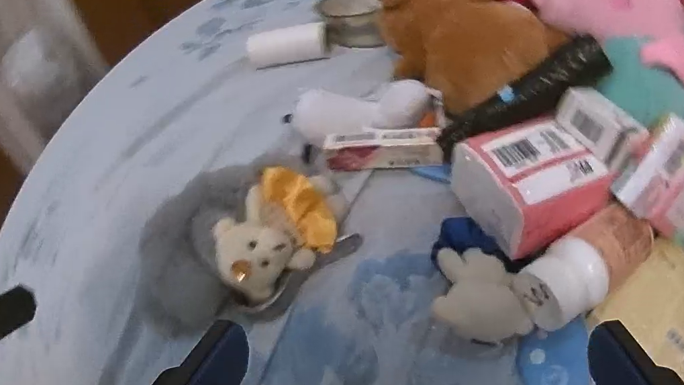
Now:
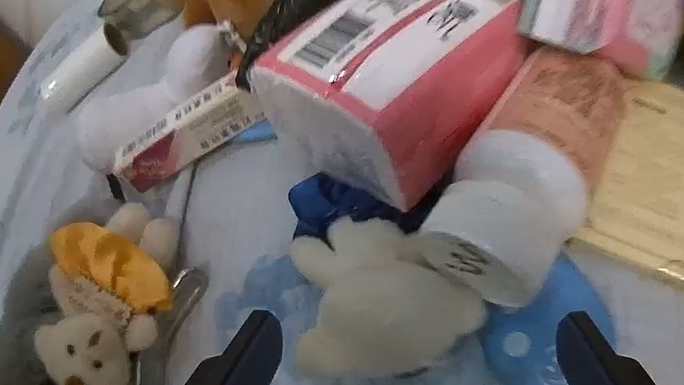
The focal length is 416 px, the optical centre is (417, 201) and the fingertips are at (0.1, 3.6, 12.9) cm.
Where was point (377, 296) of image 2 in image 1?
[486, 293]
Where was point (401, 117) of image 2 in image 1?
[536, 213]
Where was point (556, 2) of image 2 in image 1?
[635, 182]
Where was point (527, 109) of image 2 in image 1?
[596, 233]
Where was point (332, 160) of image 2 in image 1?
[483, 215]
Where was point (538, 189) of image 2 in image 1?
[585, 278]
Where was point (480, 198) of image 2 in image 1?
[558, 268]
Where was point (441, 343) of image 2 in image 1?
[505, 334]
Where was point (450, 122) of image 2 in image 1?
[555, 224]
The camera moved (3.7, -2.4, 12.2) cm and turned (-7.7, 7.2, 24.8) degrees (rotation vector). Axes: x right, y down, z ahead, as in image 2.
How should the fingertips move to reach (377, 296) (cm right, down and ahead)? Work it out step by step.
Match in image 1: (486, 293)
Lens distortion: small
Corrected for the turn = (486, 293) rotated by (7.7, -7.2, -24.8) degrees = (453, 211)
Disparity in y = 211 - 296 = -85 px
Pixels from centre = 211 - 201 = 10 px
Depth = (focal length × move down - pixels from centre × move ahead) / disparity = (416 × (-2.4) - 10 × 12.2) / (-85) = (-998.4 - 122) / (-85) = -1120.4 / (-85) = 13.2 cm
Right of the camera = (x - centre x) × depth / focal length = (377 - 417) × 13.2 / 416 = -1.3 cm
Down from the camera = (y - centre y) × depth / focal length = (296 - 201) × 13.2 / 416 = 3.0 cm
Offset = (right, down, depth) - fingertips = (-1.3, 3.0, 13.2) - (0.1, 3.6, 12.9) = (-1.4, -0.6, 0.3) cm
Between the fingers? yes
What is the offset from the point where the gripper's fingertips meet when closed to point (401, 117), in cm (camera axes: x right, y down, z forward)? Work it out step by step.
Match in image 1: (536, 213)
Lens distortion: small
Corrected for the turn = (536, 213) rotated by (7.7, -7.2, -24.8) degrees = (466, 120)
Disparity in x = 466 - 401 = 65 px
Pixels from centre = 466 - 417 = 49 px
Depth = (focal length × move right - pixels from centre × move ahead) / disparity = (416 × 3.7 - 49 × 12.2) / 65 = (1539.2 - 597.8) / 65 = 941.4 / 65 = 14.5 cm
Right of the camera = (x - centre x) × depth / focal length = (401 - 417) × 14.5 / 416 = -0.6 cm
Down from the camera = (y - centre y) × depth / focal length = (117 - 201) × 14.5 / 416 = -2.9 cm
Offset = (right, down, depth) - fingertips = (-0.6, -2.9, 14.5) - (0.1, 3.6, 12.9) = (-0.7, -6.5, 1.6) cm
Between the fingers? no
